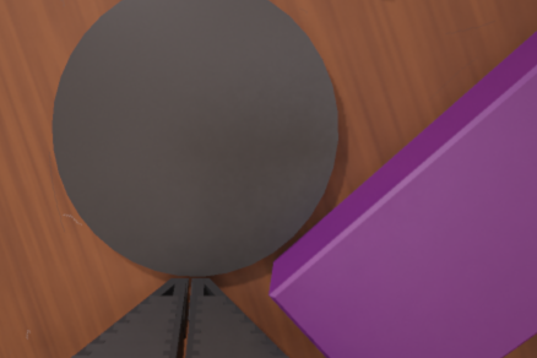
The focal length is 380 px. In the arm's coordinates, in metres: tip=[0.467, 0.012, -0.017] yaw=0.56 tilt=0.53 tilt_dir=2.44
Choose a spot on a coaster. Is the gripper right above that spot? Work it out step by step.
Coaster: pixel (195, 128)
Going straight down, the gripper lands at: (194, 282)
Error right in the image ≈ 0.001 m
Error up in the image ≈ 0.051 m
Image right, in the arm's axes = (cos(yaw), sin(yaw)) = (cos(0.56), sin(0.56)) = (0.847, 0.531)
Image up, in the arm's axes = (-sin(yaw), cos(yaw)) = (-0.531, 0.847)
Move = error right × image right + error up × image up = 0.001 × (0.847, 0.531) + 0.051 × (-0.531, 0.847) = (-0.026, 0.044) m
New position = tip + move = (0.467, 0.012) + (-0.026, 0.044) = (0.441, 0.056) m
Length of the move = √((-0.026)² + 0.044²) = 0.051 m
Lined up (within 0.02 m)? 0.051 ≥ 0.02, so no
